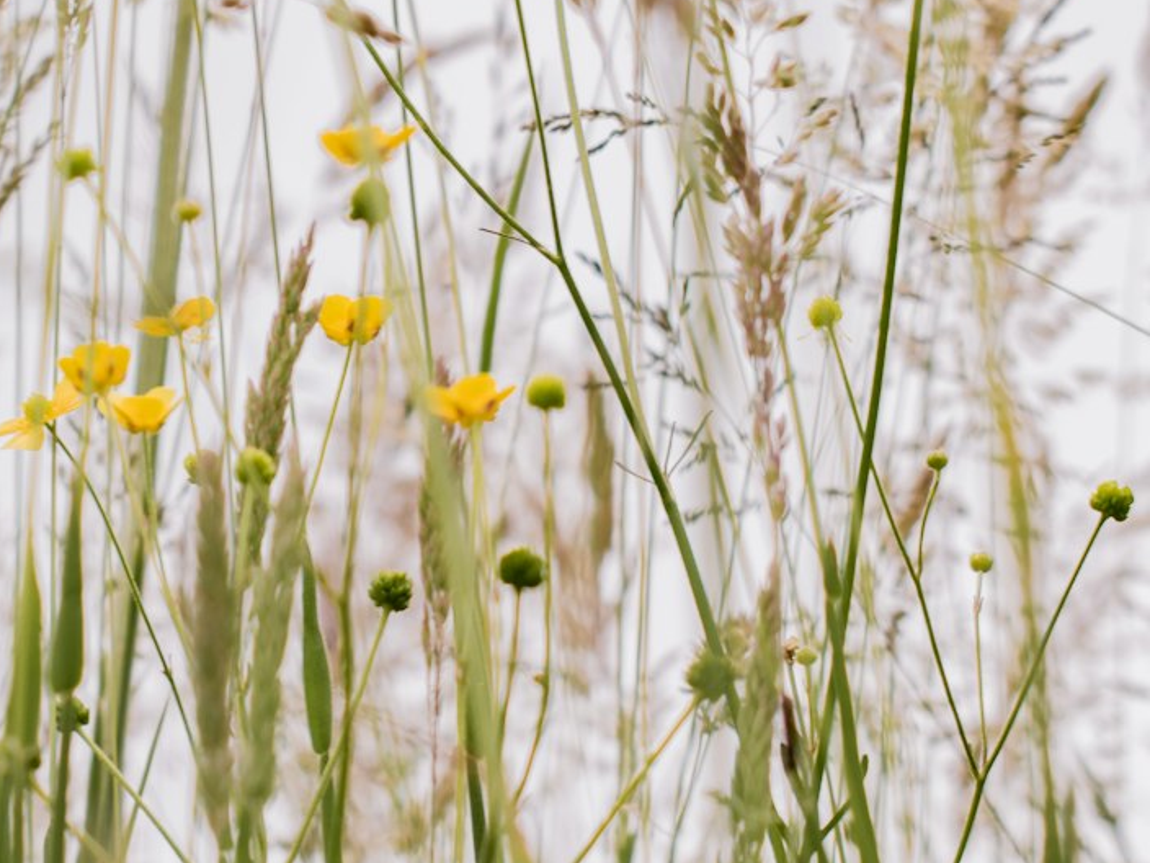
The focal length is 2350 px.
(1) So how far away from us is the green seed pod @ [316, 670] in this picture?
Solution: ~20.4 in
